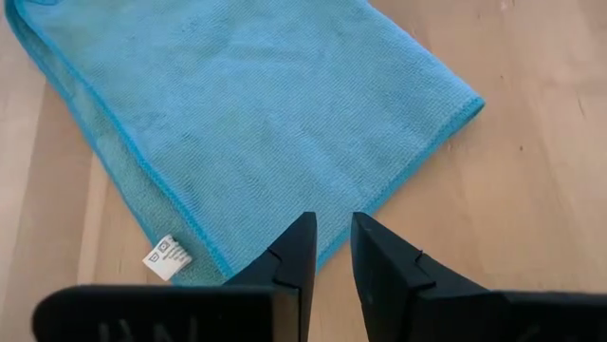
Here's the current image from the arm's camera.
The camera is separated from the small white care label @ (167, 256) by 181 mm.
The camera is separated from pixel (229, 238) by 181 mm.
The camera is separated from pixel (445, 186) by 174 mm.
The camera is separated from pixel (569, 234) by 160 mm.
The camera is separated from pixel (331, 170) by 185 mm.
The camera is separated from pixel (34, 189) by 206 mm.
